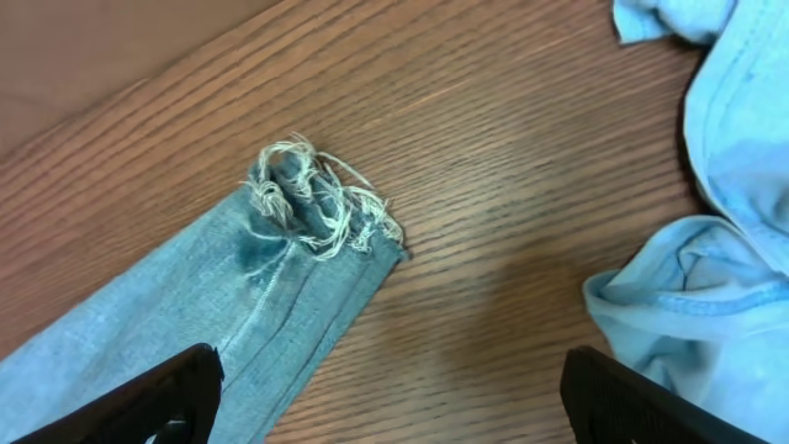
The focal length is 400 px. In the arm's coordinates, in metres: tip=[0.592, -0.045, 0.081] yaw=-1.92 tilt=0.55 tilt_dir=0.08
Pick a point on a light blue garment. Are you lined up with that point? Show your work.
Light blue garment: pixel (688, 310)
Where the gripper would land: (438, 312)
Offset right in the image: about 0.089 m
Offset up in the image: about 0.008 m
Image right, in the arm's axes = (cos(yaw), sin(yaw)) = (cos(-1.92), sin(-1.92)) = (-0.342, -0.940)
Image up, in the arm's axes = (-sin(yaw), cos(yaw)) = (0.940, -0.342)
Move = offset right * image right + offset up * image up = 0.089 * (-0.342, -0.940) + 0.008 * (0.940, -0.342) = (-0.023, -0.086) m
Target = tip + move = (0.592, -0.045) + (-0.023, -0.086) = (0.569, -0.131) m
Length of the move = sqrt((-0.023)^2 + (-0.086)^2) = 0.089 m
Lined up (within 0.02 m)? 0.089 >= 0.02, so no
